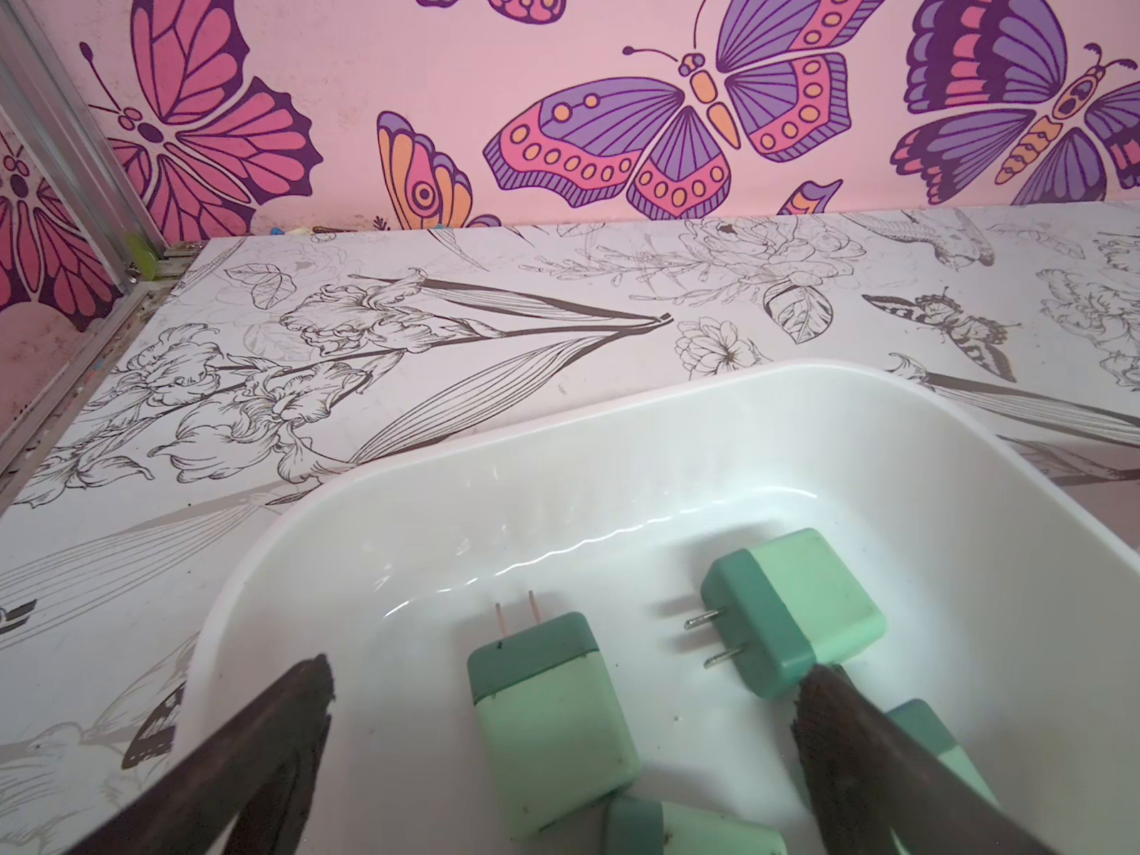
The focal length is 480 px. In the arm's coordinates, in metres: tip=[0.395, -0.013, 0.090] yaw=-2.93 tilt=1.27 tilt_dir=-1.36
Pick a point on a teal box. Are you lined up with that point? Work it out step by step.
Teal box: pixel (546, 707)
Going straight down, the gripper lands at: (563, 764)
Error right in the picture ≈ -0.005 m
Error up in the picture ≈ 0.013 m
Picture right, in the arm's axes = (cos(yaw), sin(yaw)) = (cos(-2.93), sin(-2.93)) = (-0.978, -0.210)
Picture up, in the arm's axes = (-sin(yaw), cos(yaw)) = (0.210, -0.978)
Move = error right * picture right + error up * picture up = -0.005 * (-0.978, -0.210) + 0.013 * (0.210, -0.978) = (0.008, -0.012) m
New position = tip + move = (0.395, -0.013) + (0.008, -0.012) = (0.403, -0.025) m
Distance to move = sqrt(0.008^2 + (-0.012)^2) = 0.014 m
Lined up (within 0.02 m)? 0.014 < 0.02, so yes
